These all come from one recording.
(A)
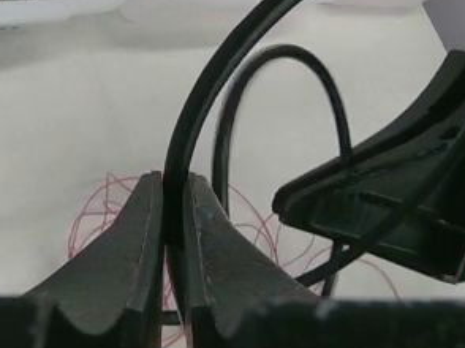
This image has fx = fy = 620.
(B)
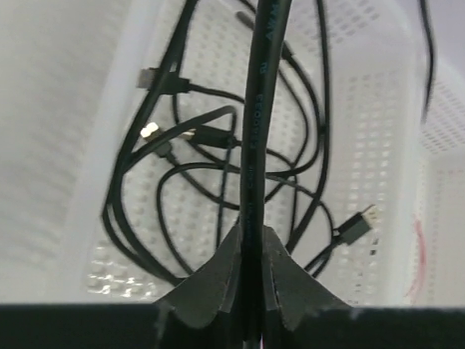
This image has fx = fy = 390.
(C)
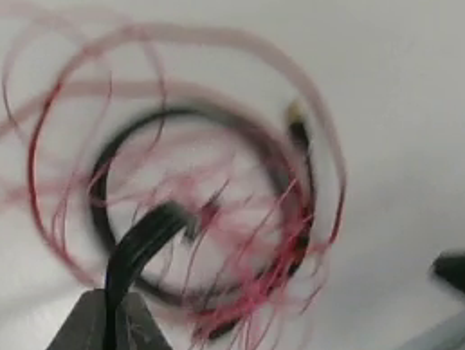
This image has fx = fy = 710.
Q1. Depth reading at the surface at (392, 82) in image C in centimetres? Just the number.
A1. 53.5

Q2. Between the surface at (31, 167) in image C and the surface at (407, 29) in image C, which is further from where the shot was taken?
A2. surface at (407, 29) in image C

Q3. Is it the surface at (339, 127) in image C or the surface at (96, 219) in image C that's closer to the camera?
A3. surface at (96, 219) in image C

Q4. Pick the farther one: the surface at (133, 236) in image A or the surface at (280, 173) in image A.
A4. surface at (280, 173) in image A

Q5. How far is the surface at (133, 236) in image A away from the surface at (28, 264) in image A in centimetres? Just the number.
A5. 37.8

